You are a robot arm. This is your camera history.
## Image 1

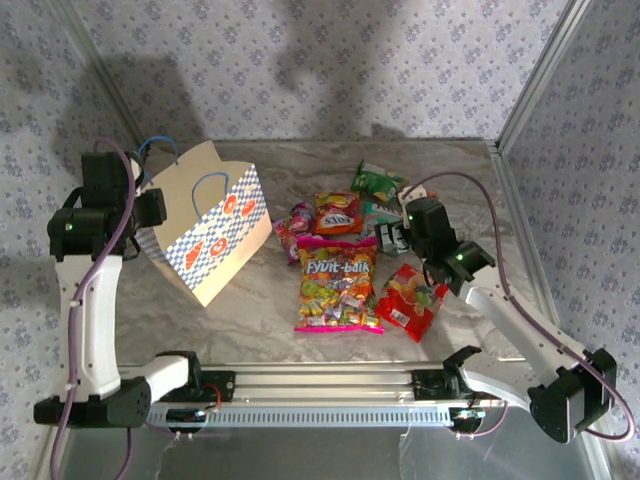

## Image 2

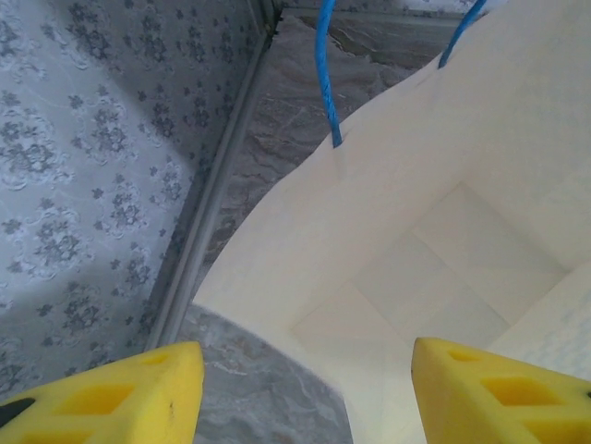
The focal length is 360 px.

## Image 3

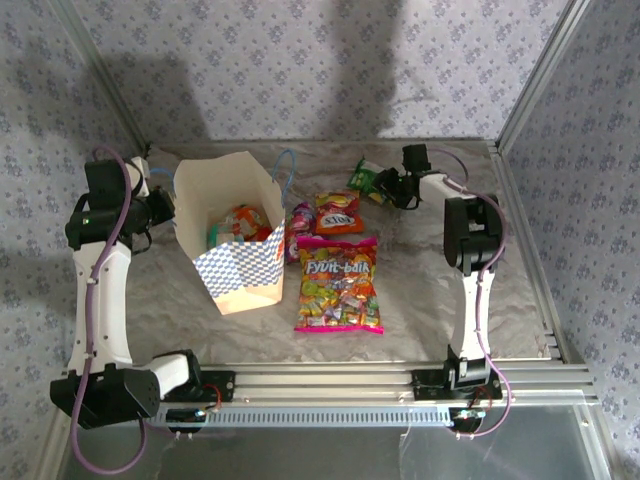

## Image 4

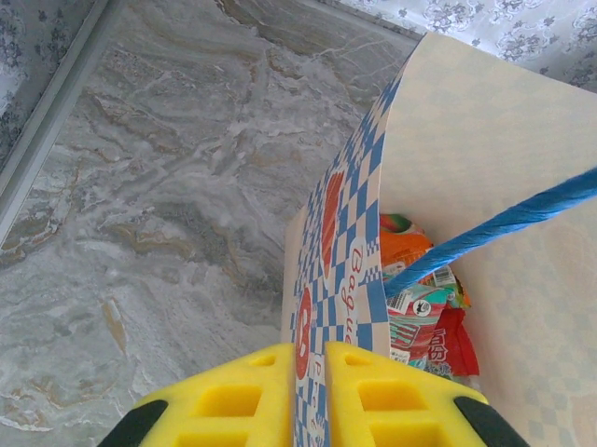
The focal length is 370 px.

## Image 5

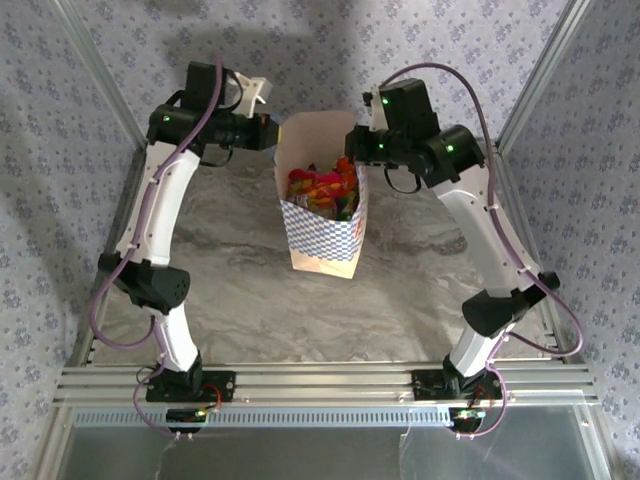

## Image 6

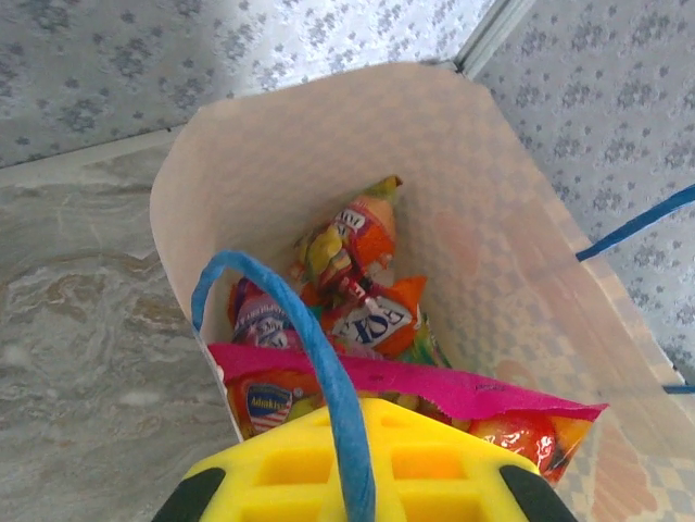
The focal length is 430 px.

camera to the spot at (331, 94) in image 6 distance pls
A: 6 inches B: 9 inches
B
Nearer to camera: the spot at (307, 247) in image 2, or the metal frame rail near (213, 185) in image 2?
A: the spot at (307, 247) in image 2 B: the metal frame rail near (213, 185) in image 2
A
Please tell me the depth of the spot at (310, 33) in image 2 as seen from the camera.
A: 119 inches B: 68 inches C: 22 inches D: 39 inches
C
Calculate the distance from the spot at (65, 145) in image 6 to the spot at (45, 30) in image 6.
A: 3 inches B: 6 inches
B
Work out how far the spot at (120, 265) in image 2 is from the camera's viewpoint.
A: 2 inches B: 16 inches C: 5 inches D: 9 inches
B
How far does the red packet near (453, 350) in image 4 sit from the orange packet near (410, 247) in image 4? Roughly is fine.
4 inches
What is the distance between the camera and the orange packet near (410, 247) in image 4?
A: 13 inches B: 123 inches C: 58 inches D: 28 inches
A
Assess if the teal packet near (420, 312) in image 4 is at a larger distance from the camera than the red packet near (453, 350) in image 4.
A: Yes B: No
B
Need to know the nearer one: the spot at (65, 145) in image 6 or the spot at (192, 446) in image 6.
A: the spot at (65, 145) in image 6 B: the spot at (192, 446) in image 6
B
